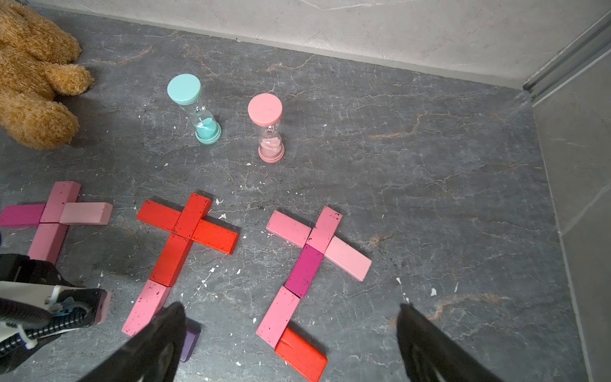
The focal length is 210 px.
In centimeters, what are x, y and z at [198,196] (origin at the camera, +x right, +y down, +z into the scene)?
(-14.3, 0.8, 32.1)

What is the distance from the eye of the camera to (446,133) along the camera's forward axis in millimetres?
377

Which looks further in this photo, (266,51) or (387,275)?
(266,51)

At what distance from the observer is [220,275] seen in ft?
0.972

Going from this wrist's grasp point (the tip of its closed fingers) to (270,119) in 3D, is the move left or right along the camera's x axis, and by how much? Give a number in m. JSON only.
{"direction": "left", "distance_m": 0.031}

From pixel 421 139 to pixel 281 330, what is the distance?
357 millimetres

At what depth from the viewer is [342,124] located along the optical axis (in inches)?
15.08

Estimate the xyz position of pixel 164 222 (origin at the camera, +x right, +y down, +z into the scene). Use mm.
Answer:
(-186, 42, 308)

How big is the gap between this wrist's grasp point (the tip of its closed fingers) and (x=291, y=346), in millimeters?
207

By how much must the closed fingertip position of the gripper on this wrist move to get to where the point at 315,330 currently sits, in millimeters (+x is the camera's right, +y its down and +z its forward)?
(27, 116, 179)

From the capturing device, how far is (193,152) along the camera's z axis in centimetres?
36.3

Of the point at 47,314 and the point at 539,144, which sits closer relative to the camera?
the point at 47,314

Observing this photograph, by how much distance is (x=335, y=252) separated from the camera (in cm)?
29.4

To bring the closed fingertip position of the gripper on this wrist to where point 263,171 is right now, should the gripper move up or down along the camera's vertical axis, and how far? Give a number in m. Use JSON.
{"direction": "up", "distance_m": 0.081}

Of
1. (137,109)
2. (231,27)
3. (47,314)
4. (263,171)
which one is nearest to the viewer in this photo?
(47,314)

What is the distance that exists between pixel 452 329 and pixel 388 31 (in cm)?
47.4

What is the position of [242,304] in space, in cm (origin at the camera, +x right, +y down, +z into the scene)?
(-6.9, 14.0, 28.4)

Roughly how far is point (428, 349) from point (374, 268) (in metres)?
0.242

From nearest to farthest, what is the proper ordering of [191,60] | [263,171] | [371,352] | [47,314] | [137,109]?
[47,314], [371,352], [263,171], [137,109], [191,60]

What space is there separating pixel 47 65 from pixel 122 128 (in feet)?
0.605

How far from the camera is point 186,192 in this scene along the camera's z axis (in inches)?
13.31

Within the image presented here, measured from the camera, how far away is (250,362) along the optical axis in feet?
0.861

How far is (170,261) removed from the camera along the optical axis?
0.289 m

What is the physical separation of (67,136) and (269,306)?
395 mm

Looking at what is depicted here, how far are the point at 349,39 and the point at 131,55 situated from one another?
45.1 cm

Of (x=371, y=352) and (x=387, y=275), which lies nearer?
(x=371, y=352)

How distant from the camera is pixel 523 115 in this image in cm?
39.1
